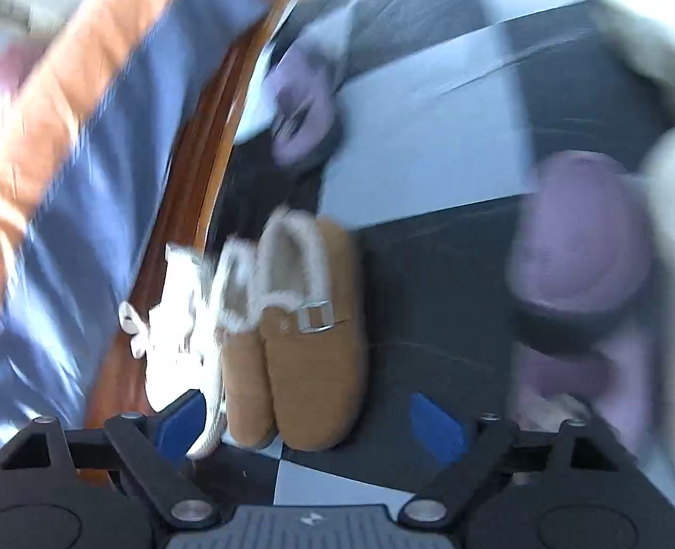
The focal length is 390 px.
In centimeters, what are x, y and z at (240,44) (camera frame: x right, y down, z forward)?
(-24.0, -60.4, 88.7)

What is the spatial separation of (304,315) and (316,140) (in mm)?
267

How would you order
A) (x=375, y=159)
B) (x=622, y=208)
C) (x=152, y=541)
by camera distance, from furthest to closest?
1. (x=375, y=159)
2. (x=622, y=208)
3. (x=152, y=541)

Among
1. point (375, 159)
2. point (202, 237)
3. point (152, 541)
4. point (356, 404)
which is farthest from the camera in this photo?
point (202, 237)

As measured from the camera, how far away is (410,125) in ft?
1.530

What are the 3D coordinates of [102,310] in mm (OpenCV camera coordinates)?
(-380, 55, 561)

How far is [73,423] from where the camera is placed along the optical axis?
480 mm

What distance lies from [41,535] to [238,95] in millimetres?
948

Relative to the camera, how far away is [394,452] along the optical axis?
1.087 ft

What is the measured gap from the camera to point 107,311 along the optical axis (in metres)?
0.569

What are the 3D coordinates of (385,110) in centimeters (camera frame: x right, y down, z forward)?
(6.8, -22.2, 50.4)

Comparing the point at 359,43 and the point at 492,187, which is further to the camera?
the point at 359,43

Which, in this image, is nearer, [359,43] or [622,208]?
[622,208]

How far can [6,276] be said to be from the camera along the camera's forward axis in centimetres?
42.3

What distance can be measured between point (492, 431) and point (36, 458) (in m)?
0.107

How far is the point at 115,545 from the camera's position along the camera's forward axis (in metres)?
0.038

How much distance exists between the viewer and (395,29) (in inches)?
22.05

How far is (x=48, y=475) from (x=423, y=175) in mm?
431

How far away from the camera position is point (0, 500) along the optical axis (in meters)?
0.038

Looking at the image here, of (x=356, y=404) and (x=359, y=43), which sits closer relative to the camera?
(x=356, y=404)

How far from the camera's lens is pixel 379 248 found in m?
0.434

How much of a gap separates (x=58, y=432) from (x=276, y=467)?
0.385 metres

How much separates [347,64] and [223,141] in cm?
33.7
